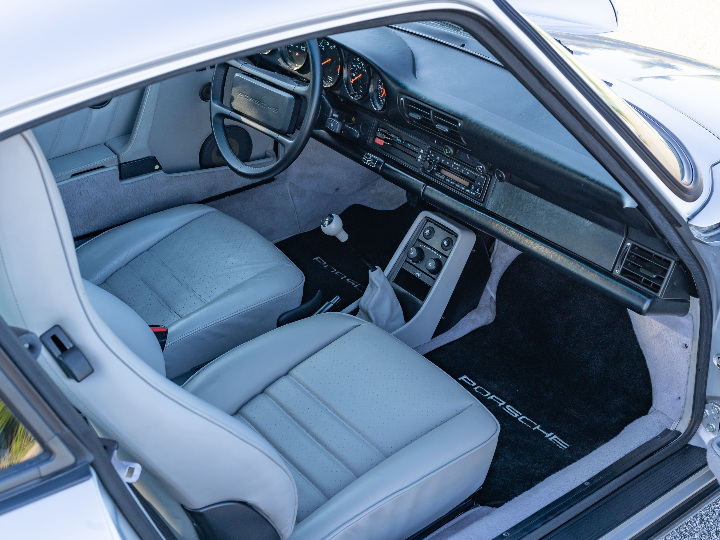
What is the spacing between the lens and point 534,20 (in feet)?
7.40

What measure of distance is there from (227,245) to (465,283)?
3.18ft

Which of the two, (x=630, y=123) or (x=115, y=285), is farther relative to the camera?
(x=115, y=285)

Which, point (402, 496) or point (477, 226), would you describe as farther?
point (477, 226)

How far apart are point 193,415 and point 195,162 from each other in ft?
6.34

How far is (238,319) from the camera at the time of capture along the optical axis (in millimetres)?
1942

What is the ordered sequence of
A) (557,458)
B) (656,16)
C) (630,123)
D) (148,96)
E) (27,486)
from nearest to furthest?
(27,486), (630,123), (557,458), (148,96), (656,16)

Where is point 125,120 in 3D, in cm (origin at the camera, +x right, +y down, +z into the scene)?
(-96, -61, 243)

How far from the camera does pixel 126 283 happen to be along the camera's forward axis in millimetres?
2060

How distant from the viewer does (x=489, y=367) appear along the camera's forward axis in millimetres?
2297

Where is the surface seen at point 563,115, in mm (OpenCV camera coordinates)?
(383, -289, 1109)

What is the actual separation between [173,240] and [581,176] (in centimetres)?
144

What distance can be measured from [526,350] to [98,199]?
5.95ft

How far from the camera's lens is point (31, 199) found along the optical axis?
713 mm

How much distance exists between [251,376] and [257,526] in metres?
0.51

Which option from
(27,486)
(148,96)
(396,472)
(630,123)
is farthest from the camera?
(148,96)

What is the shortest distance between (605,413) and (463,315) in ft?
2.20

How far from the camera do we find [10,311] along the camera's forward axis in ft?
2.47

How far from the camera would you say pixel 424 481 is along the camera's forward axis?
133 centimetres

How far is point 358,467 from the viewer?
4.62ft

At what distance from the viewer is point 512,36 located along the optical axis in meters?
0.96

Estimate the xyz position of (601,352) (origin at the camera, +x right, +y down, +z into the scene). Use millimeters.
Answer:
(897, 306, 2194)
